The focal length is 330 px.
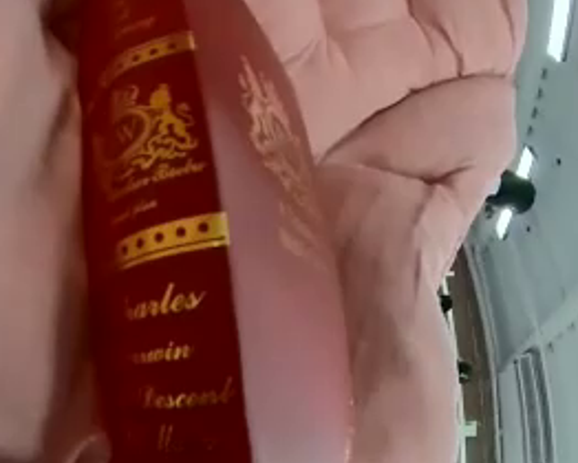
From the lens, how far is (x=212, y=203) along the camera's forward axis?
65 mm

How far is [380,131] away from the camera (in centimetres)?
46.9

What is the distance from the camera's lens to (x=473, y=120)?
1.701ft

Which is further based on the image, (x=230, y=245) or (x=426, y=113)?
(x=426, y=113)

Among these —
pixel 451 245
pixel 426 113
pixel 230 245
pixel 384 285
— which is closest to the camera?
pixel 230 245

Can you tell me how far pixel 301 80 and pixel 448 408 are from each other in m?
0.351

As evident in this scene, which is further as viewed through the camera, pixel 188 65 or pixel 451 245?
pixel 451 245

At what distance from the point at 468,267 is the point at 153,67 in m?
5.715

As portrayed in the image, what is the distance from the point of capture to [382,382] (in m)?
0.256

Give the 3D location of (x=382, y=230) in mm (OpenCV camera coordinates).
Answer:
(93, -3, 351)

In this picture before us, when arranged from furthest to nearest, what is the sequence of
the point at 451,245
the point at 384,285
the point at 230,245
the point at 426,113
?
the point at 426,113 → the point at 451,245 → the point at 384,285 → the point at 230,245

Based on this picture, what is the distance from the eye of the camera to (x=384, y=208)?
1.237ft

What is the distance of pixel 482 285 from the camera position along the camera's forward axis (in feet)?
15.925

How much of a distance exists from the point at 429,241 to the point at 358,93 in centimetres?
19.7

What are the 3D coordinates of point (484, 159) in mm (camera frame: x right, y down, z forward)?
(288, -118, 514)

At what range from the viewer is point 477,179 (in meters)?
0.500

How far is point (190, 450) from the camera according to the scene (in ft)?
0.162

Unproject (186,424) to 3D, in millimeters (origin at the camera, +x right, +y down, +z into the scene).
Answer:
(-18, 34, 51)

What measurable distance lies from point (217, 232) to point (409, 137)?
46.4 cm

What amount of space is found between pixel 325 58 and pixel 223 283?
39.4cm

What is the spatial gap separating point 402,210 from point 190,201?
1.142 ft

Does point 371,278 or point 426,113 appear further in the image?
point 426,113

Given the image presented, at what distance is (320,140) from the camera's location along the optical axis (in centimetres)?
42.6
